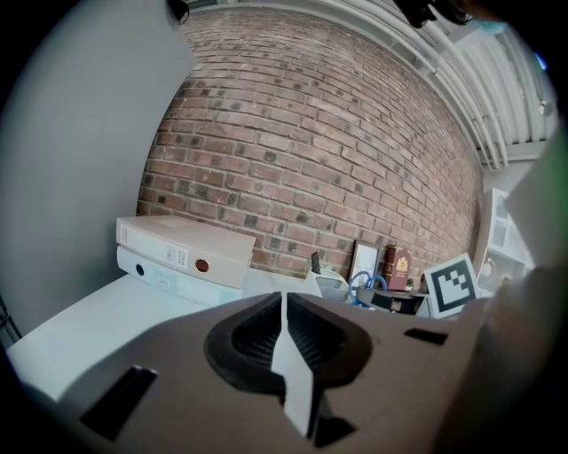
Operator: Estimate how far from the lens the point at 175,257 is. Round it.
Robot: 21 cm
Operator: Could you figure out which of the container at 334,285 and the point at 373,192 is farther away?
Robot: The point at 373,192
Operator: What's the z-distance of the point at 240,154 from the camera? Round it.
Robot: 43 cm
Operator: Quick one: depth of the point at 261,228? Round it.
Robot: 47 cm
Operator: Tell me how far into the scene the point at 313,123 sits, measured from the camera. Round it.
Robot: 44 cm
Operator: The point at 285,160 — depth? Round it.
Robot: 45 cm
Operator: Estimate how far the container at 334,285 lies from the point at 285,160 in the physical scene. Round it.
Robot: 42 cm
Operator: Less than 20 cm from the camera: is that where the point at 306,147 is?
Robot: No
